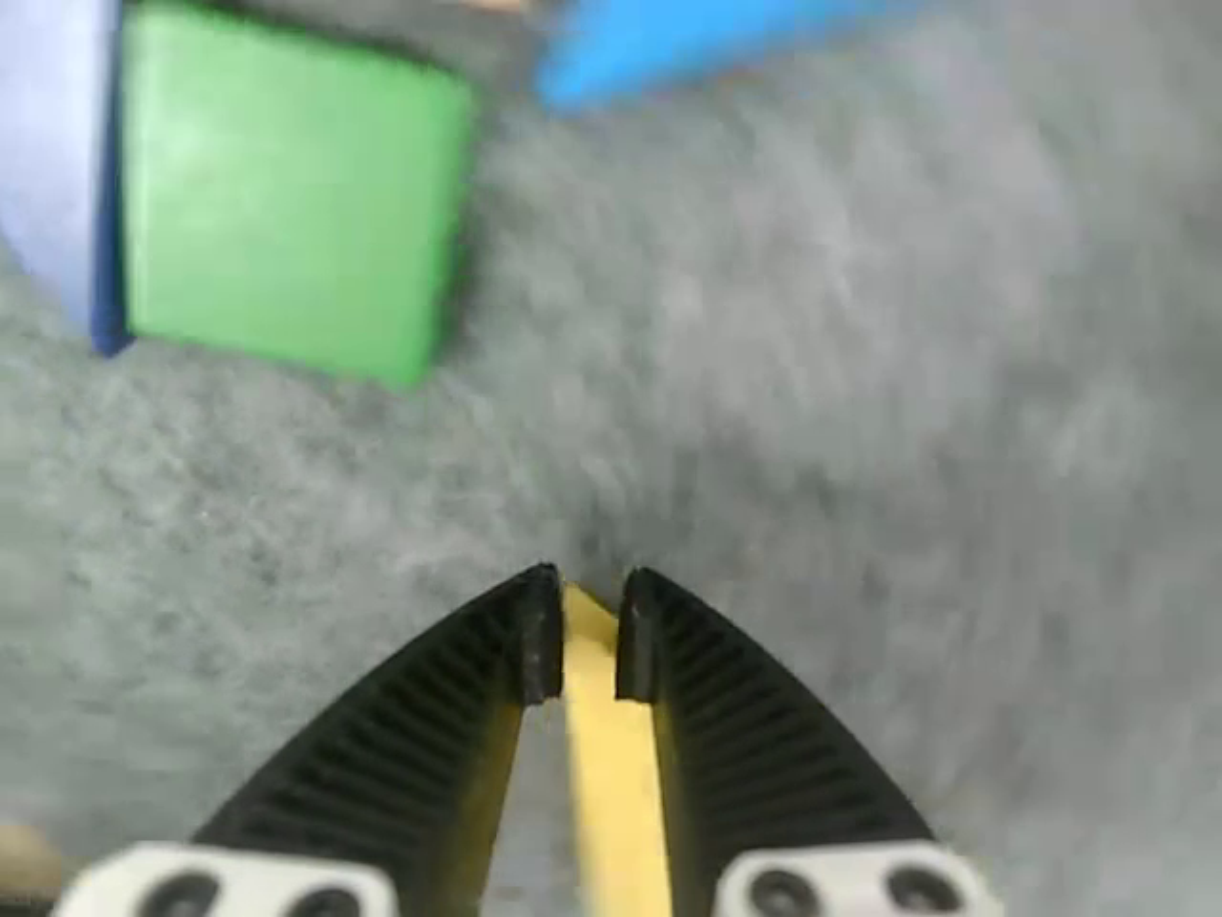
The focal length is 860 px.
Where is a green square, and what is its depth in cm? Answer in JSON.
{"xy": [289, 191], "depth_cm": 9.7}
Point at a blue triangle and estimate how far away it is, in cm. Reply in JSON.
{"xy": [688, 39], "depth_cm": 8.9}
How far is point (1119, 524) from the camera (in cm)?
12.5
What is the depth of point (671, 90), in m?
0.10
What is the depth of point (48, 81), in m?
0.09
